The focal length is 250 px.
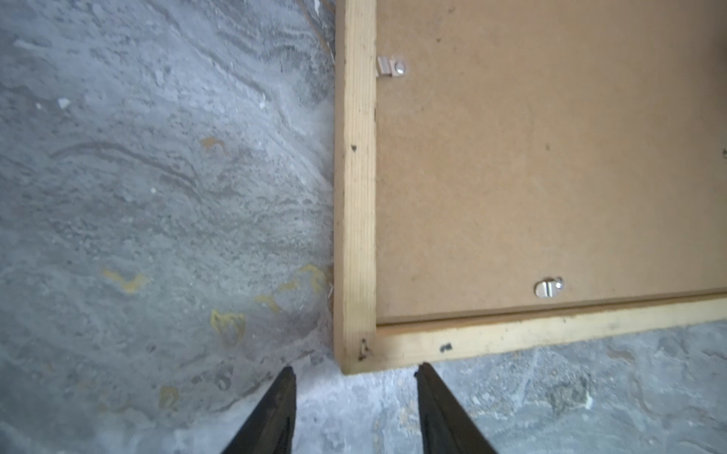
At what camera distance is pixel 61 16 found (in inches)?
3.83

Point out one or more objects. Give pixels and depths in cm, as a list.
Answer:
- small metal turn clip [548, 288]: 14.5 cm

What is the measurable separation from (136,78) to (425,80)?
0.416 ft

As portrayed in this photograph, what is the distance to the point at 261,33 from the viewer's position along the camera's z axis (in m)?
0.12

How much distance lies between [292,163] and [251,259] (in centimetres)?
4.5

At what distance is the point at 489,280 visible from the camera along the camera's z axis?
0.14 meters

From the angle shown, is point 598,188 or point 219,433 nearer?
point 219,433

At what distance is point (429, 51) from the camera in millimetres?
128

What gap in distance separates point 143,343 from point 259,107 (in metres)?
0.10

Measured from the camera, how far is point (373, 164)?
109mm

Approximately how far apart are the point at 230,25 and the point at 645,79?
0.26m

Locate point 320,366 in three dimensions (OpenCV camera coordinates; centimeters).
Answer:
(-1.7, 5.9, 12.3)

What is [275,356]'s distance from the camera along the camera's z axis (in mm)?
117

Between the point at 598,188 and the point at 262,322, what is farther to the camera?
the point at 598,188

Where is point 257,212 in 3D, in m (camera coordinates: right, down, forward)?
(-0.044, -0.009, 0.115)

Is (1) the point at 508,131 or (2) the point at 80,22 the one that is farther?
(1) the point at 508,131

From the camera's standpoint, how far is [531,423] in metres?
0.16

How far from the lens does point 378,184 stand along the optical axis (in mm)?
120
